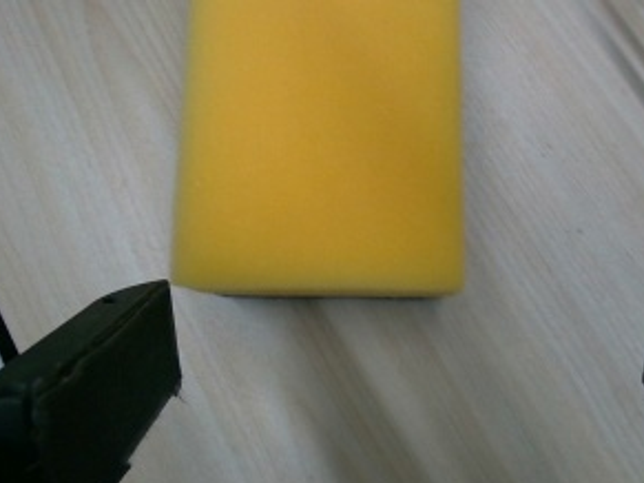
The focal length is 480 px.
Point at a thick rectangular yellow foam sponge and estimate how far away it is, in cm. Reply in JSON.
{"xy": [319, 204], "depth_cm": 10.9}
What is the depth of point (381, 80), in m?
0.113
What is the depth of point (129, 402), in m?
0.074
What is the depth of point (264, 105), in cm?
11.2
